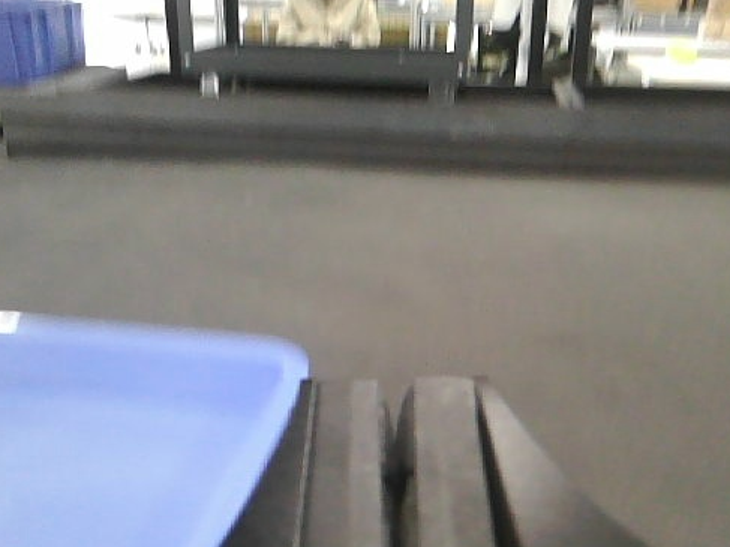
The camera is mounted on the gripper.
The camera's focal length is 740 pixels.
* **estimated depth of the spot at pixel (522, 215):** 0.807 m
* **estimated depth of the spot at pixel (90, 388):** 0.486 m
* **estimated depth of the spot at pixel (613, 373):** 0.503 m
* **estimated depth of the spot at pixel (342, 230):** 0.763 m
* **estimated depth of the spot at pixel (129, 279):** 0.650 m
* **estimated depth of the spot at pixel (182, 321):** 0.574 m
